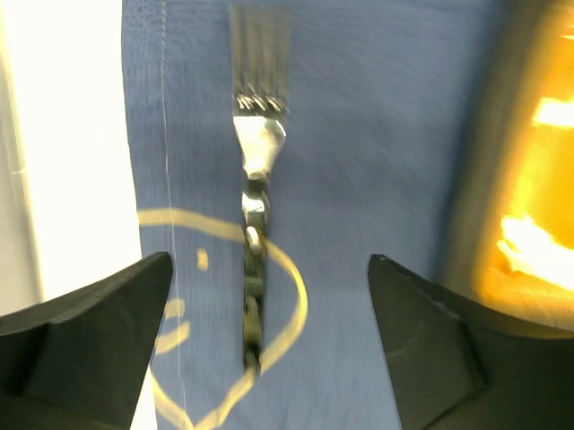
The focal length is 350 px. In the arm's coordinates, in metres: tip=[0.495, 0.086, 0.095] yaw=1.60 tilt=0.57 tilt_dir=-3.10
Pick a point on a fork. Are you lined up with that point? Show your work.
Fork: pixel (260, 29)
Going straight down, the gripper lands at: (275, 216)
Gap right in the image ≈ -0.006 m
Gap up in the image ≈ 0.099 m
Image right, in the arm's axes = (cos(yaw), sin(yaw)) = (cos(1.60), sin(1.60)) = (-0.029, 1.000)
Image up, in the arm's axes = (-sin(yaw), cos(yaw)) = (-1.000, -0.029)
Move = gap right · image right + gap up · image up = -0.006 · (-0.029, 1.000) + 0.099 · (-1.000, -0.029) = (-0.099, -0.009) m
Target = tip + move = (0.495, 0.086) + (-0.099, -0.009) = (0.396, 0.077) m
Distance to move = √((-0.099)² + (-0.009)²) = 0.099 m
Lined up (within 0.02 m)? 0.099 ≥ 0.02, so no
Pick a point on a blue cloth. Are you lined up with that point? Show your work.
Blue cloth: pixel (383, 73)
Going straight down, the gripper lands at: (275, 216)
Gap right in the image ≈ 0.055 m
Gap up in the image ≈ 0.078 m
Image right, in the arm's axes = (cos(yaw), sin(yaw)) = (cos(1.60), sin(1.60)) = (-0.029, 1.000)
Image up, in the arm's axes = (-sin(yaw), cos(yaw)) = (-1.000, -0.029)
Move = gap right · image right + gap up · image up = 0.055 · (-0.029, 1.000) + 0.078 · (-1.000, -0.029) = (-0.080, 0.053) m
Target = tip + move = (0.495, 0.086) + (-0.080, 0.053) = (0.415, 0.139) m
Distance to move = √((-0.080)² + 0.053²) = 0.096 m
Lined up (within 0.02 m)? 0.096 ≥ 0.02, so no
